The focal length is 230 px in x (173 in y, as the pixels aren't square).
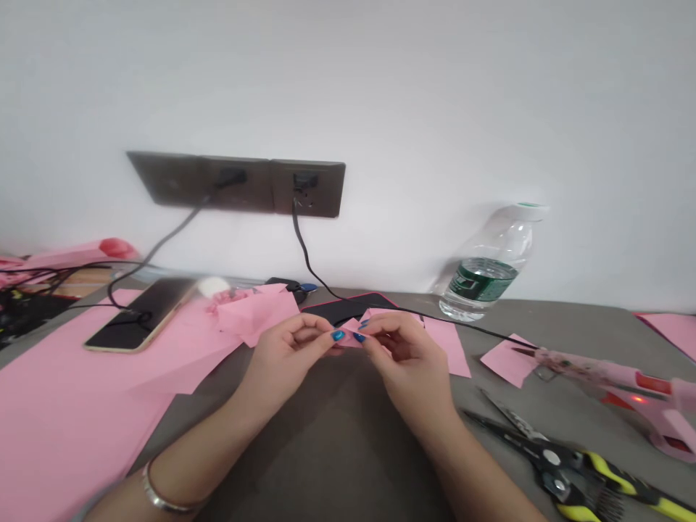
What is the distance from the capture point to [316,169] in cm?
24.1

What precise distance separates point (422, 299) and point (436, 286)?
0.038 m

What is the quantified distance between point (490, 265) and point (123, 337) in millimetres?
548

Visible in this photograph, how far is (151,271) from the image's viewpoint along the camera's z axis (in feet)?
1.214

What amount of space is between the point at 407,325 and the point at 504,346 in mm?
191

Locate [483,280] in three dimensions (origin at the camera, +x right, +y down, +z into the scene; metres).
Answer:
(0.166, 0.032, 0.310)

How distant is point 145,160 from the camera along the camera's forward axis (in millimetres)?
234

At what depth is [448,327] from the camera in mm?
349

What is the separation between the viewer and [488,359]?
0.963 ft

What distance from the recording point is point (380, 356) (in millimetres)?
217

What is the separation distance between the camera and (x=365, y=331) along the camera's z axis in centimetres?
23.1

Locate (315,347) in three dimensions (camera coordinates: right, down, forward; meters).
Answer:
(-0.033, 0.112, 0.217)

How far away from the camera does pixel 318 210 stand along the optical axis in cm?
28.5

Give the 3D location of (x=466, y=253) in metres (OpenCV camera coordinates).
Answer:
(0.156, -0.013, 0.331)

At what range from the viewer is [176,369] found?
232mm

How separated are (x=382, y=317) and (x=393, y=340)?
4.6 centimetres
